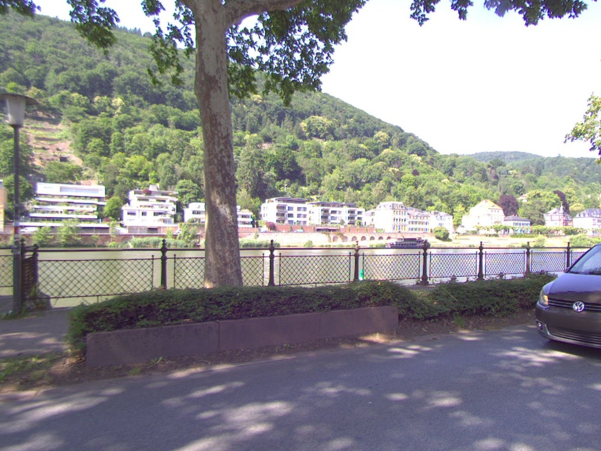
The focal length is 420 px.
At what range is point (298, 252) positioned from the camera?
35.1 feet

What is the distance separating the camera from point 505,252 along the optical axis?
14.2m

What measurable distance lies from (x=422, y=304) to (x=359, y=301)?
120 cm

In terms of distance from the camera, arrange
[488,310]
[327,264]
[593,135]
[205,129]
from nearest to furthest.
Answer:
[205,129] < [488,310] < [327,264] < [593,135]

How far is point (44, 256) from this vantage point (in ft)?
27.2

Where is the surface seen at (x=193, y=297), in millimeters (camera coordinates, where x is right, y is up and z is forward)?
(-1363, -883, 5471)

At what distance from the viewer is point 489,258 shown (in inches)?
549

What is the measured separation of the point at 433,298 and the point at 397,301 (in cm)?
100

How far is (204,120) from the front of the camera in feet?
24.3

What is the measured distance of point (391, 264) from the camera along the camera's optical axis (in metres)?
12.0

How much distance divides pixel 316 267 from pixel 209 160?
455 cm

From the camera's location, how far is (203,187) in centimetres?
746

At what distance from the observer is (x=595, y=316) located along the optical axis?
17.9ft

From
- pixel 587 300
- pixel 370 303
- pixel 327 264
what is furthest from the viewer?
pixel 327 264

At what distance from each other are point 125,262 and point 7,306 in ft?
6.89

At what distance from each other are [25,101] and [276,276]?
6058 mm

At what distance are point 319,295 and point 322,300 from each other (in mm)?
185

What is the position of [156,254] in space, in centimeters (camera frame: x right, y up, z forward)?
(-305, -59, 917)

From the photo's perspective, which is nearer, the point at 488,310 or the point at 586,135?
the point at 488,310

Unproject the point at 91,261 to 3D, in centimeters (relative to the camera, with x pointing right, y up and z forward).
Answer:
(-414, -69, 864)

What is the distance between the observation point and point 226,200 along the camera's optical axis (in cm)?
754

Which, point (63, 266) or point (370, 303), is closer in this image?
point (370, 303)

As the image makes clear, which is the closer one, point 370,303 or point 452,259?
point 370,303
